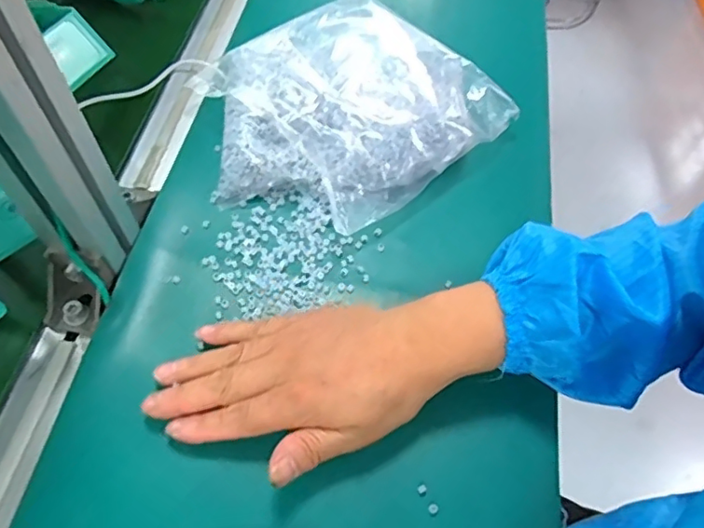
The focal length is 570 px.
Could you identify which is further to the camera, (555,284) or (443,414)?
(443,414)

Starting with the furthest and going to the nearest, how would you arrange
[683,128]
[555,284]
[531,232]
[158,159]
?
[683,128]
[158,159]
[531,232]
[555,284]

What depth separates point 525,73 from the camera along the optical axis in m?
0.524

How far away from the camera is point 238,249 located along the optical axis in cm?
40.8

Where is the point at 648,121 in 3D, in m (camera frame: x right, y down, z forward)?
(0.827, -0.398, 1.561)

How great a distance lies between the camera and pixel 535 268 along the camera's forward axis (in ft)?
1.077

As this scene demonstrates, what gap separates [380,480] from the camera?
33.4cm

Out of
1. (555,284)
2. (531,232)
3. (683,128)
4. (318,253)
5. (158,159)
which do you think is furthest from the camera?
(683,128)

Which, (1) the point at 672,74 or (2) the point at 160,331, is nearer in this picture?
(2) the point at 160,331

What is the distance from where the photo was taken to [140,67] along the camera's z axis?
0.508 meters

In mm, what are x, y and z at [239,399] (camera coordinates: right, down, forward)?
(-64, 77, 327)

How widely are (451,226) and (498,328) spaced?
0.130 meters

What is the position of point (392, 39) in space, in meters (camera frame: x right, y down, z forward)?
(0.033, -0.183, 0.457)

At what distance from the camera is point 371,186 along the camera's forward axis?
43.0cm

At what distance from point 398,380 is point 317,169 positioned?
0.605ft

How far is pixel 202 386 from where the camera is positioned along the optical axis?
0.332 meters

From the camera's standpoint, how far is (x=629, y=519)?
1.284 ft

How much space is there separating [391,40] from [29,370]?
1.169 ft

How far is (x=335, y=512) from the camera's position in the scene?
1.061ft

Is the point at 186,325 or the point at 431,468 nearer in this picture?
the point at 431,468

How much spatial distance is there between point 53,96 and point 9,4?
4.7 cm

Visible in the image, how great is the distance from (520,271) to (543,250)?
1.8 cm

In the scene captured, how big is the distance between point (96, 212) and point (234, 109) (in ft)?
0.478
